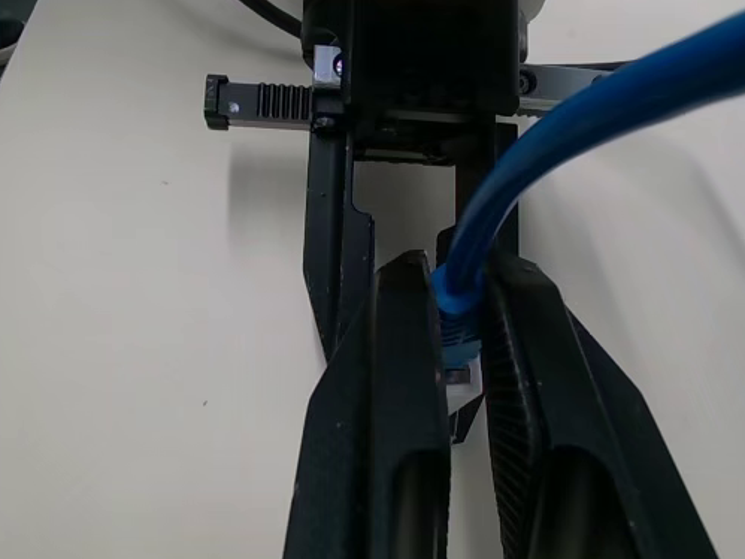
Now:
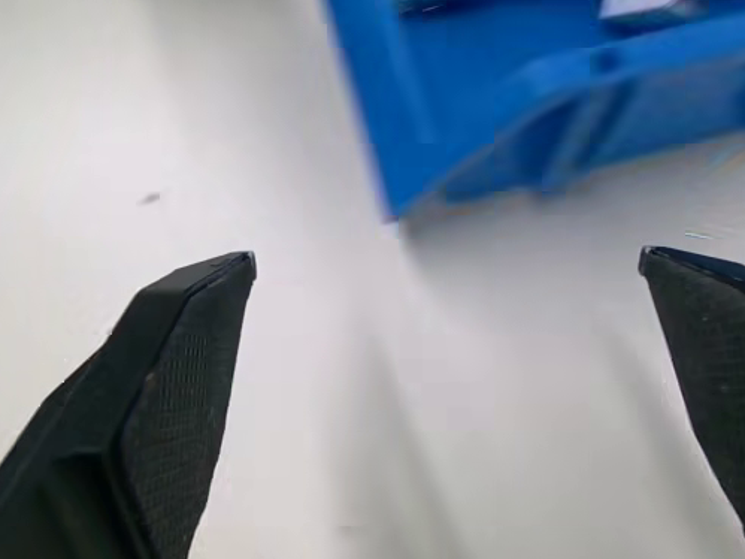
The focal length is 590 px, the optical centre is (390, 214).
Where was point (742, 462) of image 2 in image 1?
on the gripper
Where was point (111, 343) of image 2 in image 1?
on the gripper
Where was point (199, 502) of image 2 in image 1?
on the gripper
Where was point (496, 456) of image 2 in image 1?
out of view
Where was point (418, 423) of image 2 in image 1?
out of view
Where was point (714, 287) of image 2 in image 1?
on the gripper
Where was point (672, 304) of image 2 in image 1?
on the gripper
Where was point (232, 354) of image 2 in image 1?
on the gripper
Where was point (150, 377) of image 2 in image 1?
on the gripper
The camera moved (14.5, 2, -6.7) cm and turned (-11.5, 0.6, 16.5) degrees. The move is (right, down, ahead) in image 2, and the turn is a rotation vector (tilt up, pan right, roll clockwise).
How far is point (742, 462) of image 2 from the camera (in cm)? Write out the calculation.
Same point in image 1: it moves with the camera, so can't triangulate
Estimated depth ≈ 7.4 cm
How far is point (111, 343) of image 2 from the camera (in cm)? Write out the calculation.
Same point in image 1: it moves with the camera, so can't triangulate
Estimated depth ≈ 6.8 cm
